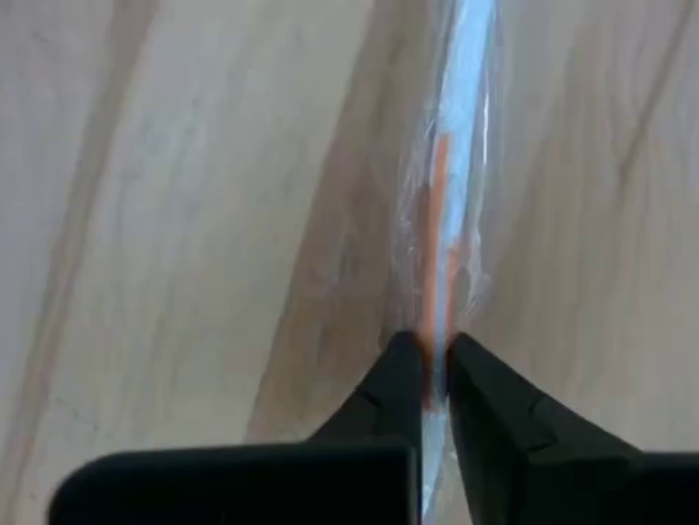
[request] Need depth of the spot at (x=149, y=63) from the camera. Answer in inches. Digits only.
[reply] 3.9
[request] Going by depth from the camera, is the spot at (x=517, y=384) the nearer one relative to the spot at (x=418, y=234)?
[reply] yes
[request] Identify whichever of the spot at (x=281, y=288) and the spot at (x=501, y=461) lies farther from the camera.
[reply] spot at (x=281, y=288)
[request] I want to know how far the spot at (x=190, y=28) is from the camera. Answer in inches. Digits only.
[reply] 3.9
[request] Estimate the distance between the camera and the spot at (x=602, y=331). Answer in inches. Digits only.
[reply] 4.7
